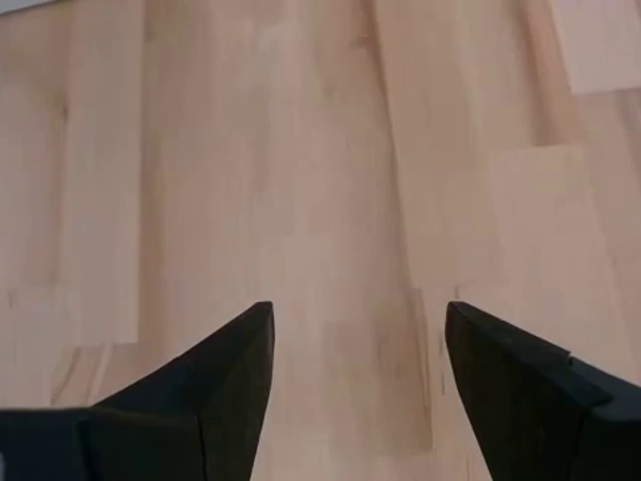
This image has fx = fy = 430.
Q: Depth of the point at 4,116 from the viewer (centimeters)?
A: 26.0 cm
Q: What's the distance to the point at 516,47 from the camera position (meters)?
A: 0.229 m
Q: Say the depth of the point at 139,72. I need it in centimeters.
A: 25.5 cm
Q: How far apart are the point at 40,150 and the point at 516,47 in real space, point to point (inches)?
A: 10.7 in
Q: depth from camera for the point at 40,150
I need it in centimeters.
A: 25.1 cm
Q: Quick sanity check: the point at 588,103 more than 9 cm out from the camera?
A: yes
